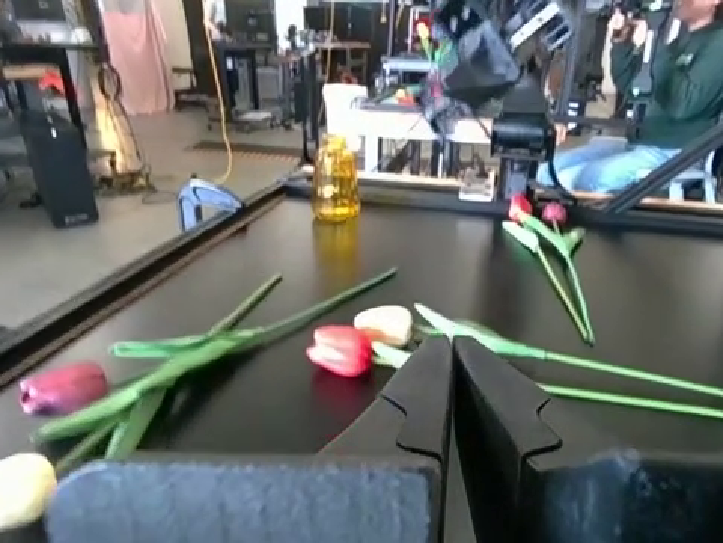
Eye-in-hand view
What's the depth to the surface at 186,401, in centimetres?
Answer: 34.6 centimetres
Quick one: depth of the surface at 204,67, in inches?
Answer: 224.6 inches
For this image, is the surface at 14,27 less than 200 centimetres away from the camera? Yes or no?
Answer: no
